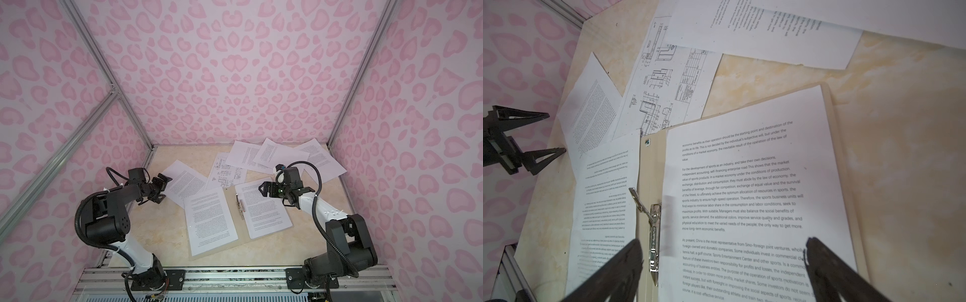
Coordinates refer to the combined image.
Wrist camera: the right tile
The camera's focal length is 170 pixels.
Order the surface at (921, 255) and the beige folder at (650, 162) by distance to the camera: which is closest? Answer in a sentence.
Answer: Comparing the surface at (921, 255) and the beige folder at (650, 162), the smaller distance from the camera belongs to the surface at (921, 255).
Relative to the surface at (810, 198), how far back does the surface at (784, 57) sit in mm? A rough figure will do. Answer in a sentence.
Answer: Compared with the surface at (810, 198), the surface at (784, 57) is farther from the lens by 37 millimeters.
How far is the surface at (741, 102) from me, looking through this camera in mm? A rough figure will do. Answer in a sentence.
Answer: The z-distance from the camera to the surface at (741, 102) is 212 millimeters.
What's the distance to the surface at (728, 127) from the camera position in mm? A rough figure will do. Answer in a sentence.
Answer: The surface at (728, 127) sits 213 millimeters from the camera.
Now determine: the surface at (768, 119) or the surface at (700, 182), which is farther from the camera? Answer in a sentence.
Answer: Of the surface at (768, 119) and the surface at (700, 182), the one with the larger depth is the surface at (700, 182).
Say how far the surface at (810, 198) is from the beige folder at (650, 162). Report lengths in mm. A rough figure will do. Answer in a sentence.
Answer: Measured in 3D, the distance from the surface at (810, 198) to the beige folder at (650, 162) is 229 millimeters.
Distance of the surface at (784, 57) relative to the surface at (768, 119) in mm? A rough figure will do. Answer in a sentence.
Answer: Taking depth into account, the surface at (768, 119) and the surface at (784, 57) are 71 millimeters apart.
